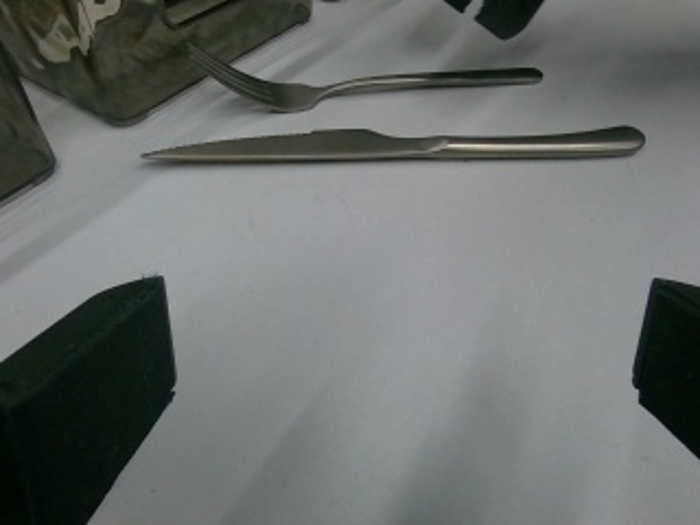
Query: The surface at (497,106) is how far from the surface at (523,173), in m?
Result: My estimate is 0.054 m.
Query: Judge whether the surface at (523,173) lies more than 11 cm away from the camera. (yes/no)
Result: yes
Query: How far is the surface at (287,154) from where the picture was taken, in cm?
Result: It's about 20.6 cm away.
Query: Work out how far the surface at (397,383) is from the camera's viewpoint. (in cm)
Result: The depth is 14.9 cm.
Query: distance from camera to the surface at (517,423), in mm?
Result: 144 mm.
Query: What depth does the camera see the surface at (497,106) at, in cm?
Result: Somewhere near 25.1 cm.
